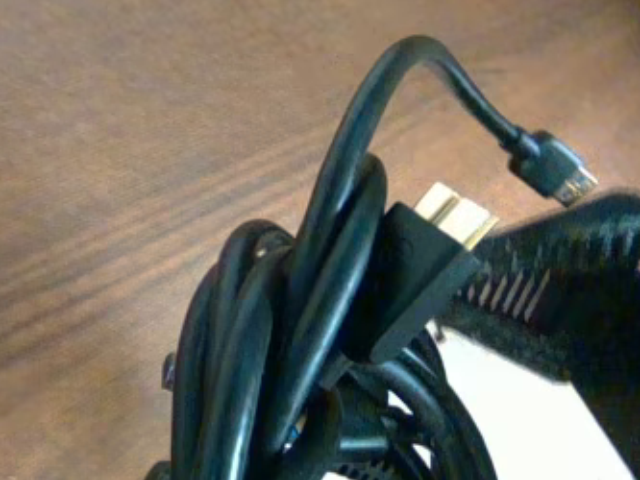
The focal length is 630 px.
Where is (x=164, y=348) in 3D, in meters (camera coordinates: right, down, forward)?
(-0.073, 0.051, 0.283)

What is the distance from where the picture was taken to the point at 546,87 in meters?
0.580

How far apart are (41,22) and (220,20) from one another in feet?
0.358

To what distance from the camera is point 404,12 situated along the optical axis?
1.600 ft

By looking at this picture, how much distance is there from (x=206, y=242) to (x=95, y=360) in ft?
0.280

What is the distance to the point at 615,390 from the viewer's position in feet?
0.688

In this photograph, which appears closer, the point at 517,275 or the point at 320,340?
the point at 320,340

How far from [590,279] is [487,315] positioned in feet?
0.107

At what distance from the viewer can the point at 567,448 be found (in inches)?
17.19

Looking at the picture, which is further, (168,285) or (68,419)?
(168,285)

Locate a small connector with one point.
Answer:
[556, 168]

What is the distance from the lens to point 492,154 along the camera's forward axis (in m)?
0.497

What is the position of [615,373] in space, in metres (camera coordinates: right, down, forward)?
(0.094, 0.043, 0.212)

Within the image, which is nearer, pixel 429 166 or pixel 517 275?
pixel 517 275

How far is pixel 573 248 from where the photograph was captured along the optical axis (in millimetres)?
198

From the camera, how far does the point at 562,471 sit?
426 mm

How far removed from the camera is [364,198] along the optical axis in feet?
0.315
